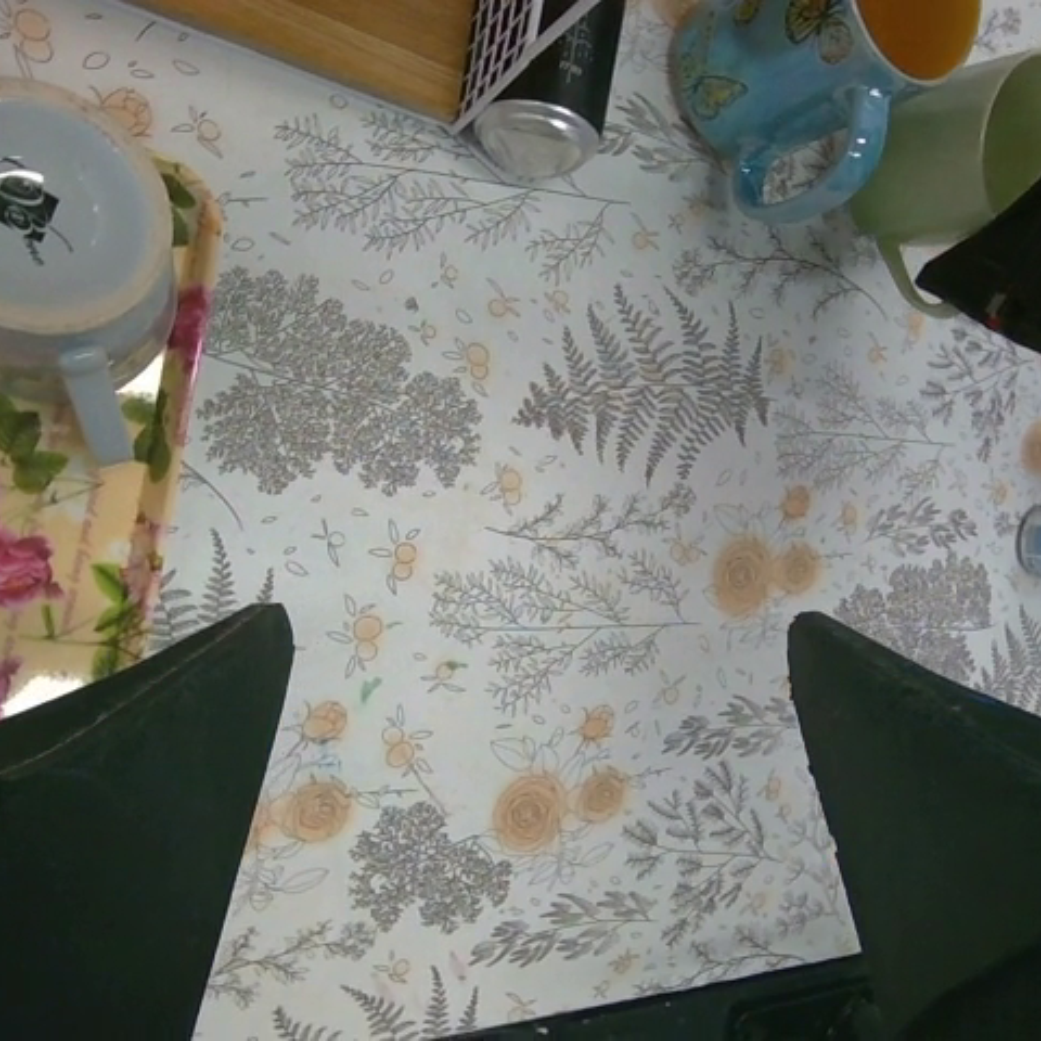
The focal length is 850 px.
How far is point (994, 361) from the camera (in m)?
0.564
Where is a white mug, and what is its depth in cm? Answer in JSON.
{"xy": [24, 204], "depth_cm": 22.4}
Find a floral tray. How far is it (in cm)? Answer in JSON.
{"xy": [14, 558], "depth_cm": 30.4}
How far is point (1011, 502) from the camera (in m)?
0.584
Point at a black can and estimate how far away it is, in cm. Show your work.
Position in the image: (545, 124)
Edges: (501, 169), (618, 53)
Apparent size = sqrt((618 - 501)**2 + (169 - 53)**2) = 165 px
True size ~ 6.8 cm
Depth = focal length * true size / apparent size = 850 * 6.8 / 165 = 35.0 cm
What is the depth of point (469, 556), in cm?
39.4
